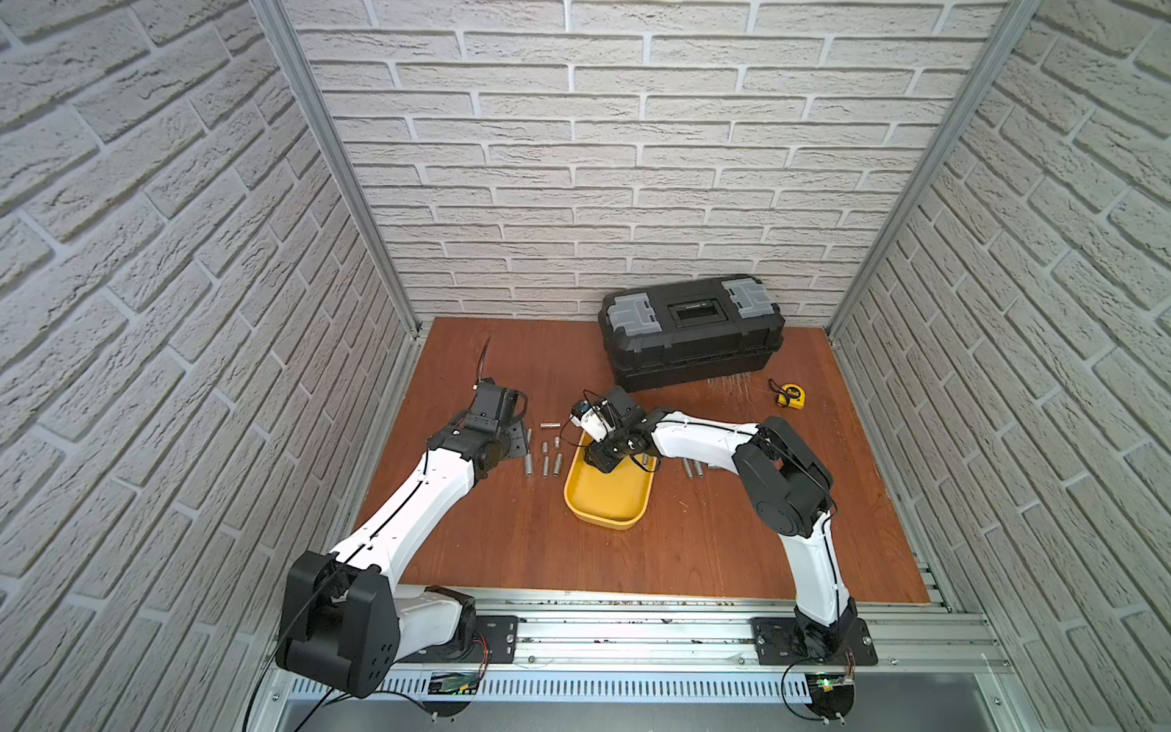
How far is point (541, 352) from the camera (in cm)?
117.5
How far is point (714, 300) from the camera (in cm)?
104.5
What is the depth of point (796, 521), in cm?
53.4
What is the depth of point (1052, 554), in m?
0.663
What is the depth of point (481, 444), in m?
0.592
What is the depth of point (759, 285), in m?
1.082
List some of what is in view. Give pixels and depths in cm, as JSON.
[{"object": "black plastic toolbox", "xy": [676, 333], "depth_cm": 98.5}, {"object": "yellow tape measure", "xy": [791, 396], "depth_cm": 106.1}, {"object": "aluminium rail frame", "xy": [625, 661], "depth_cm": 74.6}]
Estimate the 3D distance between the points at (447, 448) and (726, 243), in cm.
82.0
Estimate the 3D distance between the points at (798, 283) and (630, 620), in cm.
90.2
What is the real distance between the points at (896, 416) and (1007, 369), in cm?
30.5
